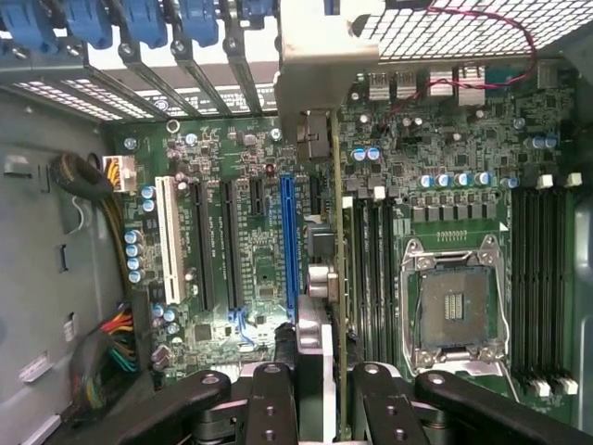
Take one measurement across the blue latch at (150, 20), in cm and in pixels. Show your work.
Real span ≈ 1.3 cm
Edges: (128, 26), (164, 18)
Span in the image = sqrt((164 - 128)^2 + (26 - 18)^2) = 37 px
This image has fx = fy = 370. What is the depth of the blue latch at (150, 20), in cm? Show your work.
Depth = focal length * real span / span in the image = 370 * 1.3 / 37 = 13.0 cm
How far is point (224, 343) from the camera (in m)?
0.262
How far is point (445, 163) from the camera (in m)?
0.255
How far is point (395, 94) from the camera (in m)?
0.237
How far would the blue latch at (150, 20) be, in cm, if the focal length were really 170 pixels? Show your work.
Depth = focal length * real span / span in the image = 170 * 1.3 / 37 = 6.0 cm
